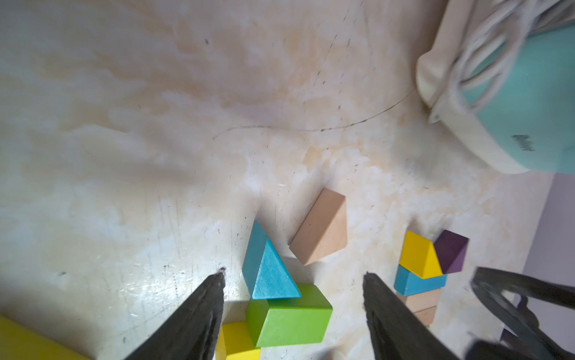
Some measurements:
<question>Check whether the green block seen at (284, 321) sits less than 50 mm away from the jaw tips.
A: No B: Yes</question>
<answer>A</answer>
<question>Check whether the larger yellow block seen at (418, 260) sits less than 300 mm away from the jaw tips.
A: No B: Yes</question>
<answer>B</answer>
